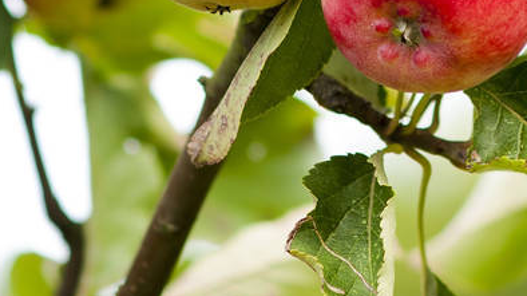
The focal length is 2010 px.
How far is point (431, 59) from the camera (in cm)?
54.2
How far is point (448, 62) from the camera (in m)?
0.543
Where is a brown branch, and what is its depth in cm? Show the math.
Position in the image: (385, 122)
Edges: (309, 85), (470, 164)
Size in the image = √((470 - 309)² + (164 - 85)²) = 179 px
True size ≈ 5.5 cm
Depth = focal length · true size / size in the image = 2010 · 5.5 / 179 = 61.8 cm
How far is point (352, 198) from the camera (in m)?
0.570
